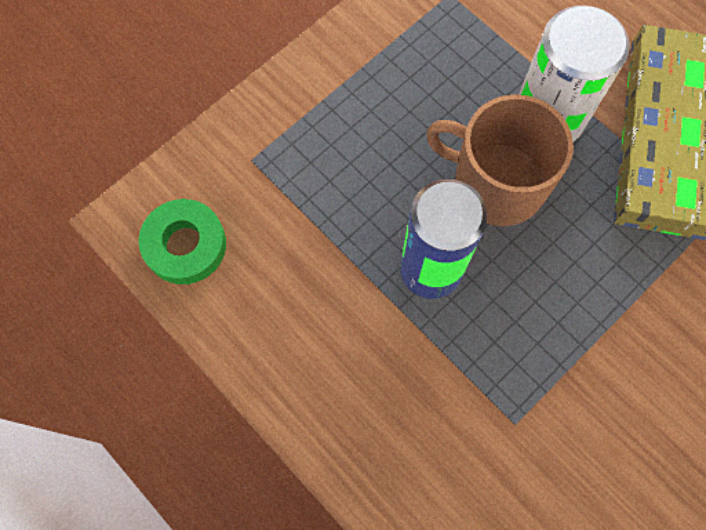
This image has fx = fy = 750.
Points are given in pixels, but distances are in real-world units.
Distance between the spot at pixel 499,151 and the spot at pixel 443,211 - 19 cm
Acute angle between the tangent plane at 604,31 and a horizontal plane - 0°
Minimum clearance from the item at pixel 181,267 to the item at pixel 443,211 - 15 cm
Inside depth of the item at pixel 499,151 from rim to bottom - 8 cm
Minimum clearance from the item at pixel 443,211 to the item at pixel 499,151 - 3 cm
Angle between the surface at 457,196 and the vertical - 90°
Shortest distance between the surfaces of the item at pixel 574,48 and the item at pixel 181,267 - 28 cm
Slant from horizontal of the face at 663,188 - 0°
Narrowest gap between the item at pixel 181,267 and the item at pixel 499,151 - 19 cm
